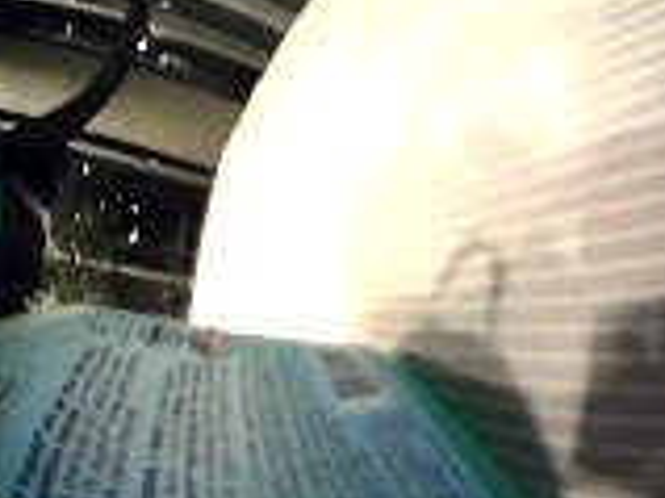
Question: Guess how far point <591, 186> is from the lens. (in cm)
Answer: 6.8 cm

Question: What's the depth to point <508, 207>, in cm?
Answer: 9.0 cm

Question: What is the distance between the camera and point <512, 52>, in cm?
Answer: 9.7 cm

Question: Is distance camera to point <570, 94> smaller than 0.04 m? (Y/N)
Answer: N

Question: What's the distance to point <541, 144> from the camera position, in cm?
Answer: 8.3 cm

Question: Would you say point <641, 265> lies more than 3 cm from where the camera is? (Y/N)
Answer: Y

